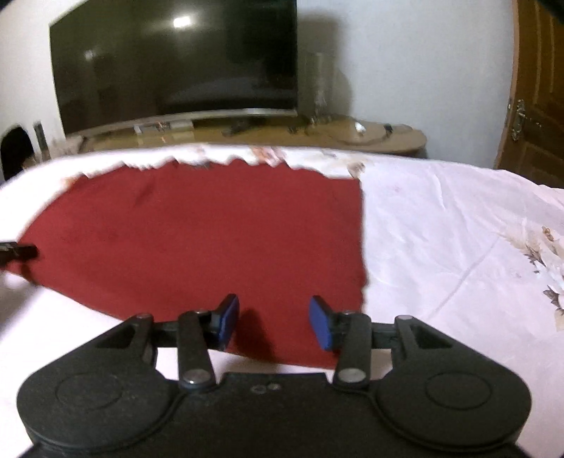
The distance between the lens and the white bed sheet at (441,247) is 21.6 centimetres.
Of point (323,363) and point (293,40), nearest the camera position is point (323,363).
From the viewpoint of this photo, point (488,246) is 21.5 centimetres away.
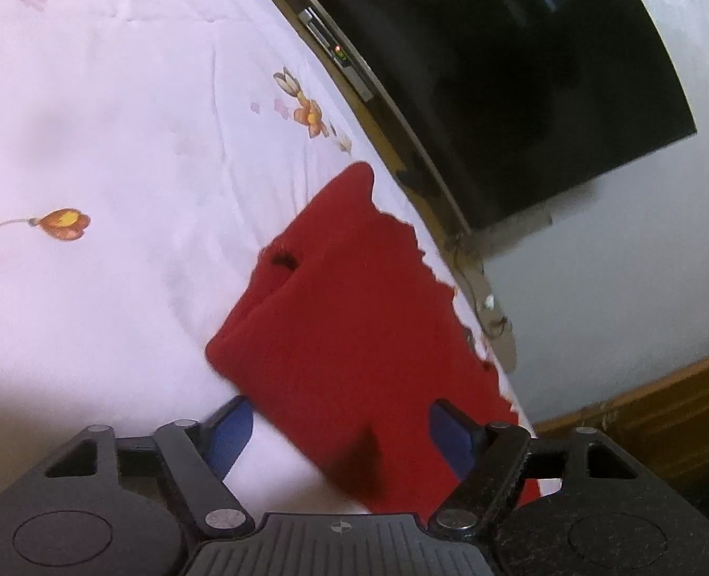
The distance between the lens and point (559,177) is 79.3 centimetres.
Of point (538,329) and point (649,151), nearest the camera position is point (649,151).
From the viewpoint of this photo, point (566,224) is 108.2 centimetres away.
